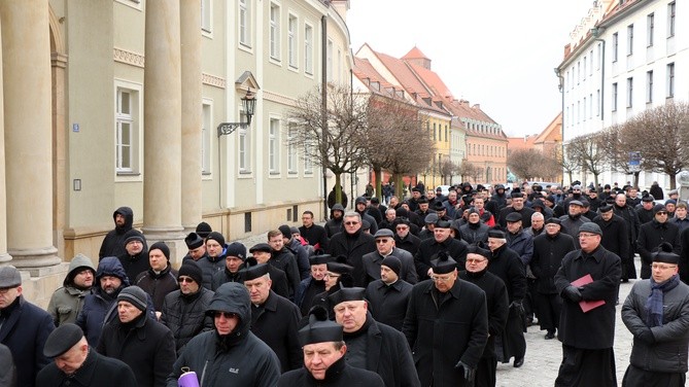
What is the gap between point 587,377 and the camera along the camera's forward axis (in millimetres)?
9289

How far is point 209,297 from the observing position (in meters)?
7.20

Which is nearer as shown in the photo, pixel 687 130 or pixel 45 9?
pixel 45 9

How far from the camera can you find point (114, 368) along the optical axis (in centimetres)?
522

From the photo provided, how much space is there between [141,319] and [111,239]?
19.5 ft

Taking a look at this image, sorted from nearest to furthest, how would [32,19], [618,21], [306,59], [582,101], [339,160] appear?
[32,19], [339,160], [306,59], [618,21], [582,101]

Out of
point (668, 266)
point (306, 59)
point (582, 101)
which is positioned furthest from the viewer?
point (582, 101)

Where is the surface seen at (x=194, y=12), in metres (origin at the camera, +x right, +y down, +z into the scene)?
(-3.10, -3.73, 18.12)

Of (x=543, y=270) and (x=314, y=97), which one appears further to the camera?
(x=314, y=97)

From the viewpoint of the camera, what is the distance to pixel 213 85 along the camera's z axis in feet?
78.1

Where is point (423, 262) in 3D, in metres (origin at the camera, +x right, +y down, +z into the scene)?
(1.10, 0.97, 12.20)

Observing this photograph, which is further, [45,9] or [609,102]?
[609,102]

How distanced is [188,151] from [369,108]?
11340 mm

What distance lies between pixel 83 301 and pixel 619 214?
14.6m

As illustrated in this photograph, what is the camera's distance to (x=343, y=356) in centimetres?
451

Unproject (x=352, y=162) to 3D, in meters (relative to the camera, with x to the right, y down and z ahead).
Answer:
(0.26, -0.99, 27.64)

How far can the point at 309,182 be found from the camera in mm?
35469

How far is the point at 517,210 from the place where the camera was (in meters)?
17.3

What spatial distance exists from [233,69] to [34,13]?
13360 mm

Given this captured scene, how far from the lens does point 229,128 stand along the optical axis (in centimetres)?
2419

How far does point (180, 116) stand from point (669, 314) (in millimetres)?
11208

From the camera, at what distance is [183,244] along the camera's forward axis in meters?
16.5

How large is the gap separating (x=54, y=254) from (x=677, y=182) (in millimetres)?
31735
